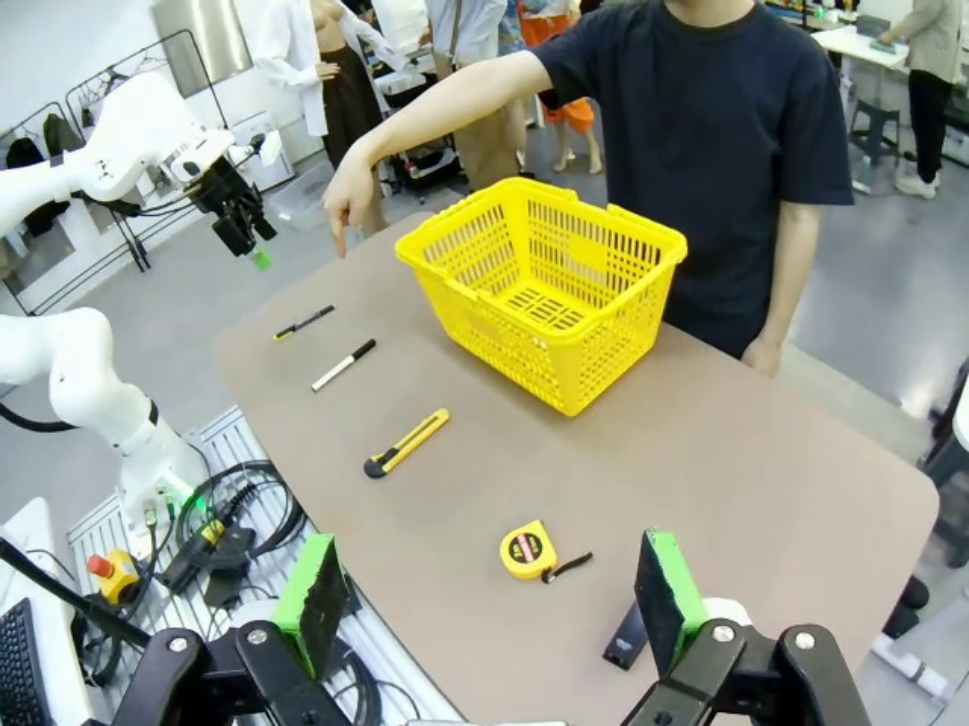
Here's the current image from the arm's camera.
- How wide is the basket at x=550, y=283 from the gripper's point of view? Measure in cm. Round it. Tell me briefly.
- For the basket at x=550, y=283, the width is 37 cm.
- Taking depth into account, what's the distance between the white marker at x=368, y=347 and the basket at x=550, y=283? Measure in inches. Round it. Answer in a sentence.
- In the real scene, the white marker at x=368, y=347 and the basket at x=550, y=283 are separated by 13 in, point to point.
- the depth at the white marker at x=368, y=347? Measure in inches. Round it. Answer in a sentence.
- The white marker at x=368, y=347 is at a depth of 36 in.
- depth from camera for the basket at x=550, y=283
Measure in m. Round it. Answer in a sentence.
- The basket at x=550, y=283 has a depth from the camera of 0.93 m.
